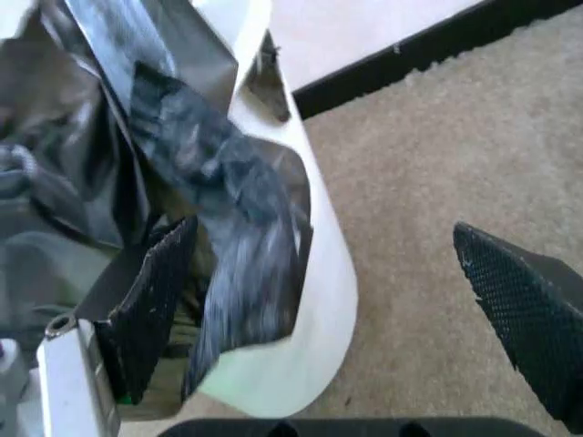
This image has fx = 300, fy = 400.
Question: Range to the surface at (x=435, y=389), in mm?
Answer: Approximately 278 mm.

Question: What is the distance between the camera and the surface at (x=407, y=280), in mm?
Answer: Roughly 342 mm.

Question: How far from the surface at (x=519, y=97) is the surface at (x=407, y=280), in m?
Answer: Best guess: 0.237 m.

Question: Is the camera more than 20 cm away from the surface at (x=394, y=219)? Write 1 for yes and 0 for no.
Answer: 1

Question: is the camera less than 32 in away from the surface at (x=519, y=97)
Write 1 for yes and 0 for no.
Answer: 1

